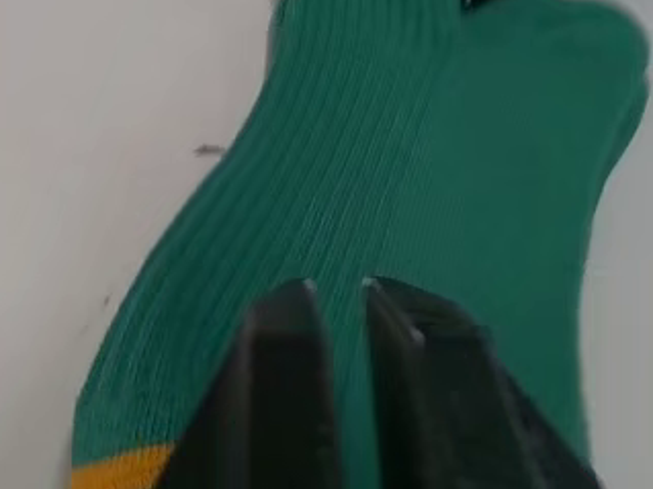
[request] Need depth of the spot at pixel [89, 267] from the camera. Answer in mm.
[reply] That's 168 millimetres.
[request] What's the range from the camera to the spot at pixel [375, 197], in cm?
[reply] Approximately 17.6 centimetres.
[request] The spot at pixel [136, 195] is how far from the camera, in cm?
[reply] I'd estimate 18.4 centimetres.
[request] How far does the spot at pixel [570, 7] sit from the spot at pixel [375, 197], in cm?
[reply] Somewhere around 9.9 centimetres.
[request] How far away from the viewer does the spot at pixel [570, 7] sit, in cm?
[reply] Roughly 23.2 centimetres.
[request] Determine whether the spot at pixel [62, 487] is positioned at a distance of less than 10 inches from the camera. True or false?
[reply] True.
